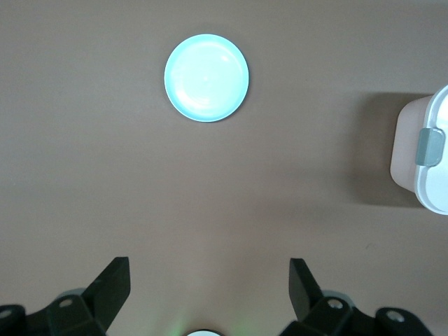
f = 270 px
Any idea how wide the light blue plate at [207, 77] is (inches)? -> My estimate is 7.3 in.
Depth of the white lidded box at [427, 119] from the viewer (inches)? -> Close to 18.2 in.
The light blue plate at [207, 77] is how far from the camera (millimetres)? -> Close to 598 mm.
